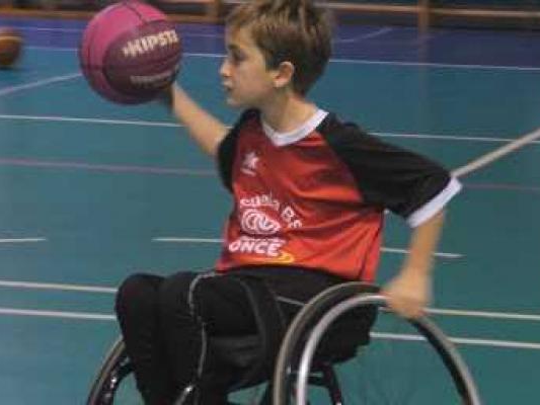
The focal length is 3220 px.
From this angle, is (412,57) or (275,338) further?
(412,57)

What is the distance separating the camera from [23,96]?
21.2 metres

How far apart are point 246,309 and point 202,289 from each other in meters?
0.11

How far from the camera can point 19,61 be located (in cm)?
2492

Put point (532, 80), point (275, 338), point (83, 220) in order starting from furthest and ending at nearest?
point (532, 80) → point (83, 220) → point (275, 338)

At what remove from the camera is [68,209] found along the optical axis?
548 inches

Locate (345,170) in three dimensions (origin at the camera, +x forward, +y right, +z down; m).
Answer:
(6.42, 0.15, -0.06)

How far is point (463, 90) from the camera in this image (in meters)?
22.6

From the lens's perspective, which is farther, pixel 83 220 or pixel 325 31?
pixel 83 220

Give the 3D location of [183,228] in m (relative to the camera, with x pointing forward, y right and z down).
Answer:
(13.12, -0.35, 0.11)

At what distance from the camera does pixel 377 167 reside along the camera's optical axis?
6.35 meters

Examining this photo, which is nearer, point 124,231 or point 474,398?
point 474,398

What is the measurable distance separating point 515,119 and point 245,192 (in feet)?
43.5

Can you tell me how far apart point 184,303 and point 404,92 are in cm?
1603

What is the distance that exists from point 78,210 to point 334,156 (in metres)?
7.53

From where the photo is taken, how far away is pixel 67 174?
51.2ft

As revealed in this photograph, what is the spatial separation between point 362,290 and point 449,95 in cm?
1591

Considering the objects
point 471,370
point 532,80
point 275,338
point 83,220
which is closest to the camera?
point 275,338

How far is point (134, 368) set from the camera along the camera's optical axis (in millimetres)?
6408

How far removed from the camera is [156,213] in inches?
545

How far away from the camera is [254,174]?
6621 millimetres

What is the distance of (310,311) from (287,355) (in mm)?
183

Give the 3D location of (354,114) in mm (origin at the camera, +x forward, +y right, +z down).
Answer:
(19818, 517, -539)
